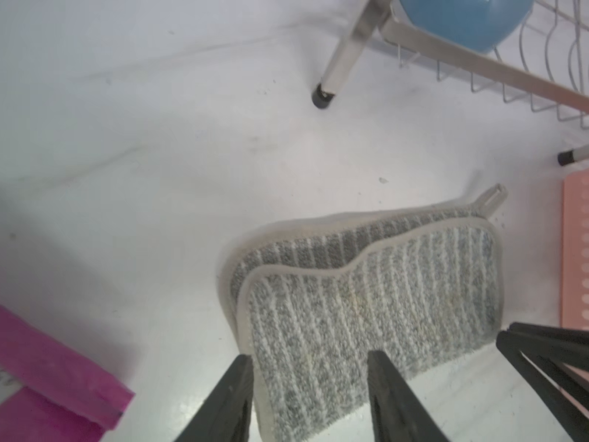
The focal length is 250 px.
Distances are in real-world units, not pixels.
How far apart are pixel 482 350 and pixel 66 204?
338 mm

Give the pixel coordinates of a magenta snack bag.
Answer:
(13,345)

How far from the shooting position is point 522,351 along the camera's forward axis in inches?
6.93

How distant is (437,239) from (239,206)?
0.564 feet

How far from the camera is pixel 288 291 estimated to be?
17.5 centimetres

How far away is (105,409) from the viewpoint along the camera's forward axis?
4.74 inches

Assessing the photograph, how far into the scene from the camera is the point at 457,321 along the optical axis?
0.718ft

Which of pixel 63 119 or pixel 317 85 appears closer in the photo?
pixel 63 119

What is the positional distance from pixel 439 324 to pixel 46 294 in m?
0.28

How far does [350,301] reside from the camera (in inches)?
7.36

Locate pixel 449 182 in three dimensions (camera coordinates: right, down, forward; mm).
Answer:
(142, -33, 227)

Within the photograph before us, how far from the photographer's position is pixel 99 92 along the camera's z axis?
150 mm

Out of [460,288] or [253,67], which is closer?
[253,67]

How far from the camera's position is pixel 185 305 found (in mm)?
157

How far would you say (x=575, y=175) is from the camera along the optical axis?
272mm

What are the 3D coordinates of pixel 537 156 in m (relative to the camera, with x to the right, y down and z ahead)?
(0.268, -0.067, 0.271)

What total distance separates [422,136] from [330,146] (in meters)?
0.09

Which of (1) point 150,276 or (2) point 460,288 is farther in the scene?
(2) point 460,288
